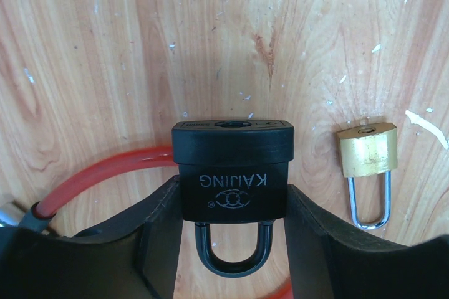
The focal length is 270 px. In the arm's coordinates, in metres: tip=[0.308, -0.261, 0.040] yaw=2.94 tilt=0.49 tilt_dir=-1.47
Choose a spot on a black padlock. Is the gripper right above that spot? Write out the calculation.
Black padlock: pixel (233, 154)
Spot straight below the gripper: (236, 185)
Gap right in the image ~ 0.002 m
Gap up in the image ~ 0.028 m
Image right, in the arm's axes = (cos(yaw), sin(yaw)) = (cos(2.94), sin(2.94)) = (-0.980, 0.200)
Image up, in the arm's axes = (-sin(yaw), cos(yaw)) = (-0.200, -0.980)
Move = gap right * image right + gap up * image up = 0.002 * (-0.980, 0.200) + 0.028 * (-0.200, -0.980) = (-0.008, -0.027) m
Goal = tip + move = (0.308, -0.261) + (-0.008, -0.027) = (0.300, -0.288) m
Length of the move = sqrt((-0.008)**2 + (-0.027)**2) = 0.028 m
Lined up (within 0.02 m)? 0.028 >= 0.02, so no
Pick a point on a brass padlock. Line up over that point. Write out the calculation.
Brass padlock: pixel (367, 141)
Spot straight below the gripper: (236, 185)
Gap right in the image ~ 0.068 m
Gap up in the image ~ 0.026 m
Image right, in the arm's axes = (cos(yaw), sin(yaw)) = (cos(2.94), sin(2.94)) = (-0.980, 0.200)
Image up, in the arm's axes = (-sin(yaw), cos(yaw)) = (-0.200, -0.980)
Move = gap right * image right + gap up * image up = 0.068 * (-0.980, 0.200) + 0.026 * (-0.200, -0.980) = (-0.072, -0.012) m
Goal = tip + move = (0.308, -0.261) + (-0.072, -0.012) = (0.236, -0.273) m
Length of the move = sqrt((-0.072)**2 + (-0.012)**2) = 0.073 m
Already lined up (within 0.02 m)? 0.073 >= 0.02, so no
